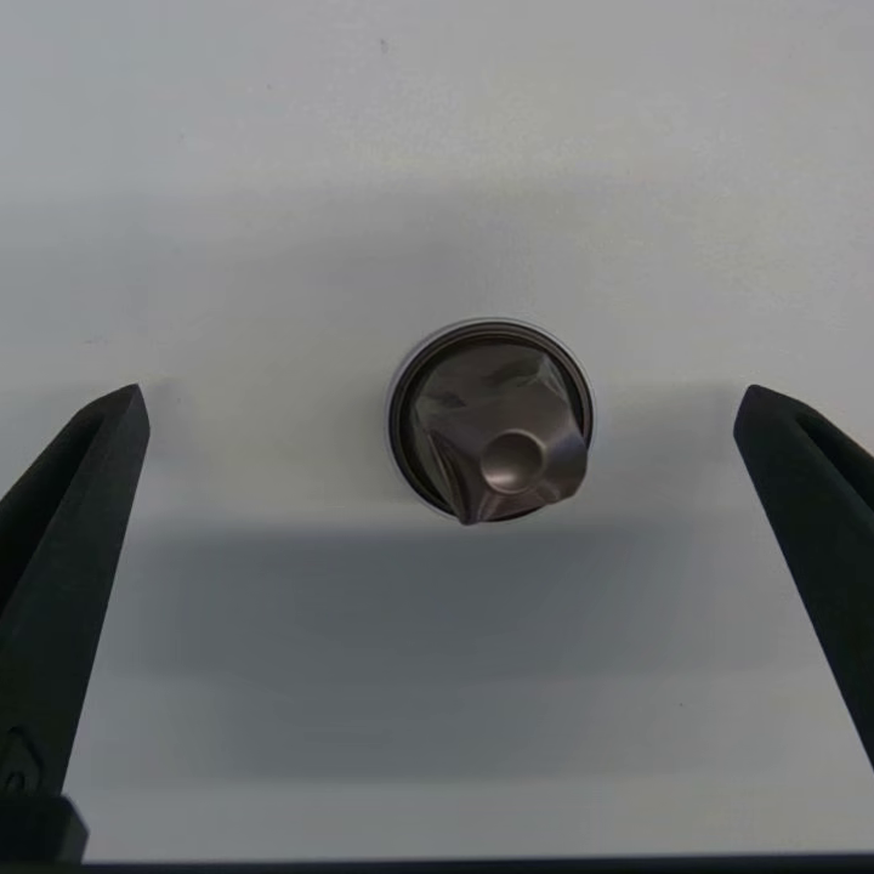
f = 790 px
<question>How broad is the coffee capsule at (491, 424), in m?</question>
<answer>0.035</answer>
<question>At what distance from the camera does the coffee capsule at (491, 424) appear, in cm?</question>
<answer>10.9</answer>
